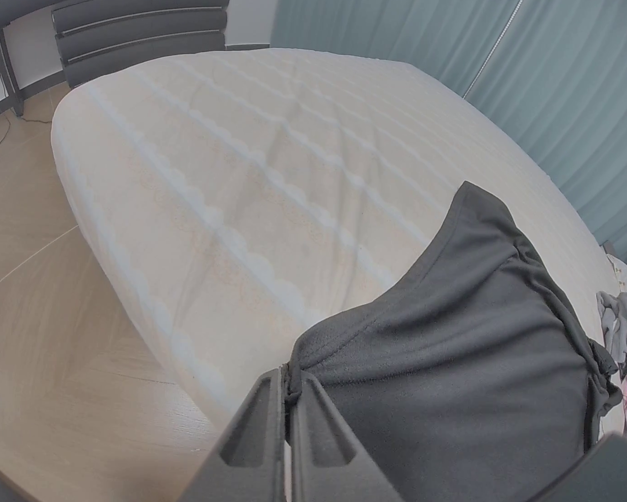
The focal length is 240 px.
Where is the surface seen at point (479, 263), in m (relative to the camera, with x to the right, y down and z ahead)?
(0.166, 0.011, 0.211)

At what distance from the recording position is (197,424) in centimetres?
38.6

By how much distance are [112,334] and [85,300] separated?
0.127 m

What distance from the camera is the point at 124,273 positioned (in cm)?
14.2

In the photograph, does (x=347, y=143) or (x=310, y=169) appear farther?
(x=347, y=143)

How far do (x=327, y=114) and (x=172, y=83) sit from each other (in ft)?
0.778

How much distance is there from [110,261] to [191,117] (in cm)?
18.8

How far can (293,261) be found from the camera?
177mm

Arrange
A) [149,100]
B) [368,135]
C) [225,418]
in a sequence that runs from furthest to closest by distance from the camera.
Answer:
[368,135] → [149,100] → [225,418]

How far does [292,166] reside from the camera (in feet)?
0.761

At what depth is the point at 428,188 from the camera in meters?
0.294

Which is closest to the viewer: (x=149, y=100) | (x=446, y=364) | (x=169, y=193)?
(x=446, y=364)

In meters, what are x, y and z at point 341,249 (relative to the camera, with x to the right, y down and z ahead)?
(0.023, -0.001, 0.196)

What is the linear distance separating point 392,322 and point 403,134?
0.343m

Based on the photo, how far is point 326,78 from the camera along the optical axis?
16.69 inches

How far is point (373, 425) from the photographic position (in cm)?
11.7

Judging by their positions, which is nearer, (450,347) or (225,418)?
(225,418)

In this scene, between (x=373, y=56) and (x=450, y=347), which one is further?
(x=373, y=56)

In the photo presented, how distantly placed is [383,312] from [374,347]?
0.026m

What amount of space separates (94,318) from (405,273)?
0.658m

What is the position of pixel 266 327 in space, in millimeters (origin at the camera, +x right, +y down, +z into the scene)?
(-30, 50, 146)

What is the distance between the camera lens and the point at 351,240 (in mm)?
204

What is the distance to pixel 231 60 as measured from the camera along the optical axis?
360 mm
